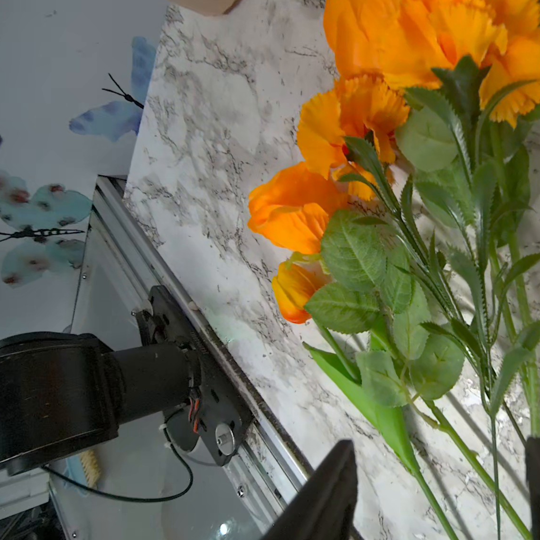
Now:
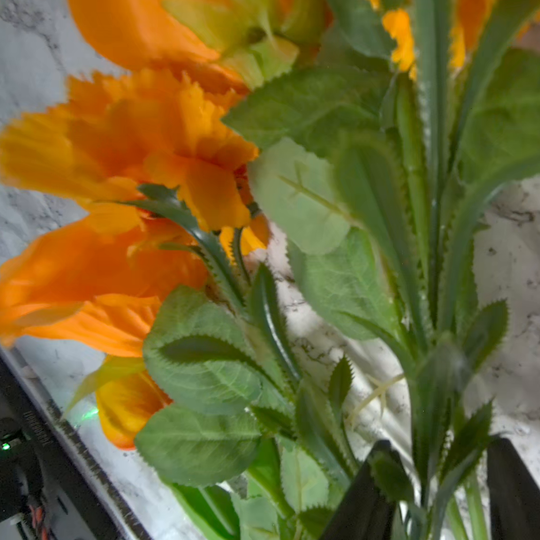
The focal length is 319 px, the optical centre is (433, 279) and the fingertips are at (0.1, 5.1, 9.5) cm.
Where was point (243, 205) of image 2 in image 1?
[392, 150]
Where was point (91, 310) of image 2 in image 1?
[299, 214]
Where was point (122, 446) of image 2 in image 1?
[291, 317]
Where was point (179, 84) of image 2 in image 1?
[373, 83]
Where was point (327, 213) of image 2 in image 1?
[443, 148]
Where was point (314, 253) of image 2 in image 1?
[431, 172]
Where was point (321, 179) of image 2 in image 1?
[442, 129]
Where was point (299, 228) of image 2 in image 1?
[424, 159]
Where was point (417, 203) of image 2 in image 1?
[495, 139]
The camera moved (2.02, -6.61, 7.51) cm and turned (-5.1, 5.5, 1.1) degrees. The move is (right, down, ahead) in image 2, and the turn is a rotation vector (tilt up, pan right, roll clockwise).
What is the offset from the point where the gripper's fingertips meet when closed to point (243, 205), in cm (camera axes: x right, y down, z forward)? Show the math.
In image 1: (392, 150)
Lens distortion: small
Without the rotation = (392, 150) rotated by (5.1, -5.5, -1.1) degrees = (355, 114)
Disparity in x = 355 - 243 = 112 px
Pixels from centre = 355 - 433 = -78 px
Depth = (focal length * move right - pixels from centre * move ahead) / disparity = (319 * 2.02 - (-78) * 7.51) / 112 = (644.38 - (-585.78)) / 112 = 1230.16 / 112 = 11.0 cm
Right of the camera ~ -6.6 cm
Down from the camera ~ -2.4 cm
Offset = (right, down, depth) - fingertips = (-6.6, -2.4, 11.0) - (0.1, 5.1, 9.5) = (-6.7, -7.5, 1.5) cm
If I closed now, would that point be between the fingertips? no
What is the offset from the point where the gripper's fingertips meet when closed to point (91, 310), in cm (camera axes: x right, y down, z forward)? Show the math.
In image 1: (299, 214)
Lens distortion: small
Without the rotation = (299, 214) rotated by (5.1, -5.5, -1.1) degrees = (256, 183)
Disparity in x = 256 - 91 = 165 px
Pixels from centre = 256 - 433 = -177 px
Depth = (focal length * move right - pixels from centre * move ahead) / disparity = (319 * 2.02 - (-177) * 7.51) / 165 = (644.38 - (-1329.27)) / 165 = 1973.65 / 165 = 12.0 cm
Right of the camera = (x - centre x) * depth / focal length = (91 - 433) * 12.0 / 319 = -12.9 cm
Down from the camera = (y - centre y) * depth / focal length = (310 - 279) * 12.0 / 319 = 1.2 cm
Offset = (right, down, depth) - fingertips = (-12.9, 1.2, 12.0) - (0.1, 5.1, 9.5) = (-13.0, -3.9, 2.5) cm
If I closed now, would that point be between the fingertips? no
